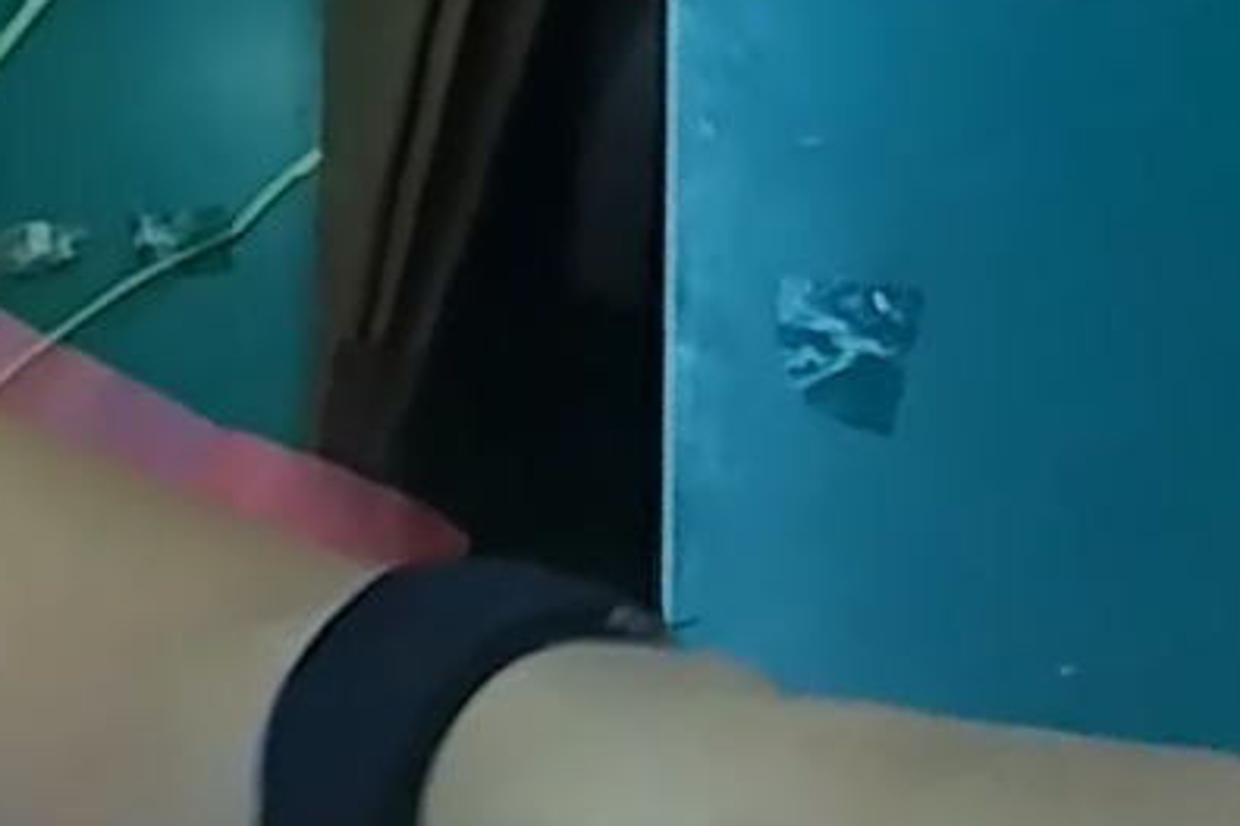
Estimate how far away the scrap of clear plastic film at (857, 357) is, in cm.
35.5
